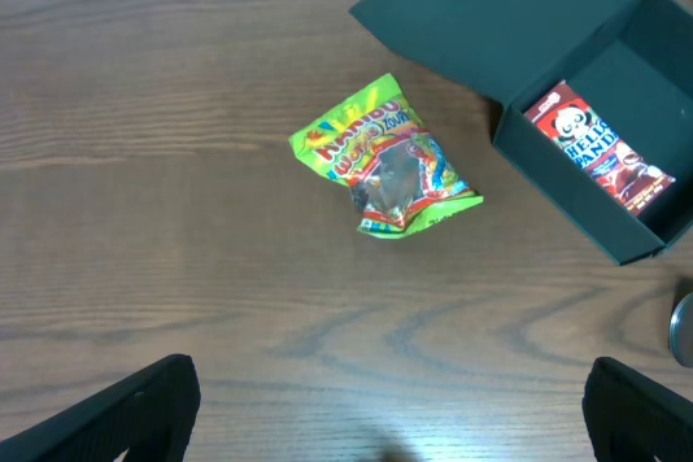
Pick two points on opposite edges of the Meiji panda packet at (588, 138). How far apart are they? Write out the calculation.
Physical size ≈ 13.8 cm
Opposite edges: (542, 97), (655, 197)
Size in the image = sqrt((655 - 542)^2 + (197 - 97)^2) = 151 px
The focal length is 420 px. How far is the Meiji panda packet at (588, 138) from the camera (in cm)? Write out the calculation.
Depth = focal length * physical size / size in the image = 420 * 13.8 / 151 = 38.4 cm
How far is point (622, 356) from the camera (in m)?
0.398
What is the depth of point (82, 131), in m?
0.491
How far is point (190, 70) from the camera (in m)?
0.502
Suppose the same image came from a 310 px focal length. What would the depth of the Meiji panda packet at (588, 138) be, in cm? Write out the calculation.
Depth = focal length * physical size / size in the image = 310 * 13.8 / 151 = 28.3 cm
